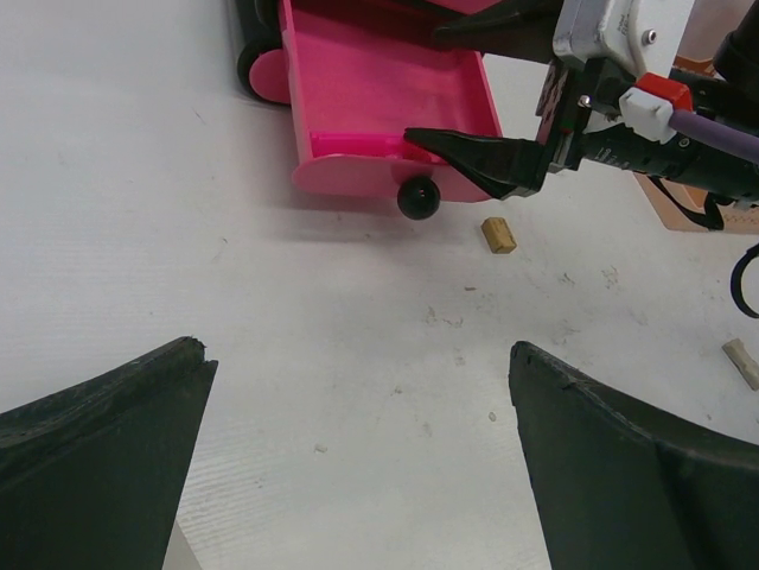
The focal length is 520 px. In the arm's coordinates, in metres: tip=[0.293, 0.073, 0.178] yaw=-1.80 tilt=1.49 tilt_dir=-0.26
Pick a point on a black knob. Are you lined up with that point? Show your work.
Black knob: at (419, 198)
Spot straight below the gripper: (231, 482)
Error right in the picture: about 0.084 m
Error up in the picture: about 0.183 m
Picture right, in the arm's axes = (cos(yaw), sin(yaw)) = (cos(-1.80), sin(-1.80)) = (-0.227, -0.974)
Picture up, in the arm's axes = (-sin(yaw), cos(yaw)) = (0.974, -0.227)
Move = error right * picture right + error up * picture up = 0.084 * (-0.227, -0.974) + 0.183 * (0.974, -0.227) = (0.159, -0.123) m
Goal = tip + move = (0.293, 0.073) + (0.159, -0.123) = (0.452, -0.050) m
Distance to move = sqrt(0.159^2 + (-0.123)^2) = 0.201 m
Lined up (within 0.02 m)? 0.201 >= 0.02, so no
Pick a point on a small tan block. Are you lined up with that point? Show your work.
Small tan block: at (496, 230)
Spot straight below the gripper: (231, 482)
Error right in the picture: about 0.198 m
Error up in the picture: about 0.242 m
Picture right, in the arm's axes = (cos(yaw), sin(yaw)) = (cos(-1.80), sin(-1.80)) = (-0.227, -0.974)
Picture up, in the arm's axes = (-sin(yaw), cos(yaw)) = (0.974, -0.227)
Move = error right * picture right + error up * picture up = 0.198 * (-0.227, -0.974) + 0.242 * (0.974, -0.227) = (0.191, -0.248) m
Goal = tip + move = (0.293, 0.073) + (0.191, -0.248) = (0.484, -0.175) m
Distance to move = sqrt(0.191^2 + (-0.248)^2) = 0.313 m
Lined up (within 0.02 m)? 0.313 >= 0.02, so no
